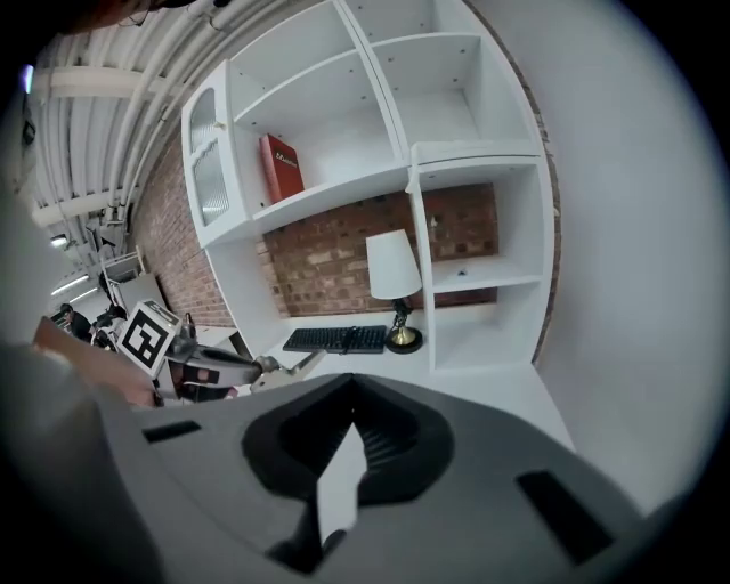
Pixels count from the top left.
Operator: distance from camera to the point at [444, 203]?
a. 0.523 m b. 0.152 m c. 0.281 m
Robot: a
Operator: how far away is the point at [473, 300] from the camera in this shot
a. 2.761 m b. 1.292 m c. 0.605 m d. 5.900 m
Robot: c
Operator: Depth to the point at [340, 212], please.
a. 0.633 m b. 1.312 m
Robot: a
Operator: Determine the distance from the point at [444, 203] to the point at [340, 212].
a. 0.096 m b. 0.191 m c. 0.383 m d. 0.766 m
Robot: c
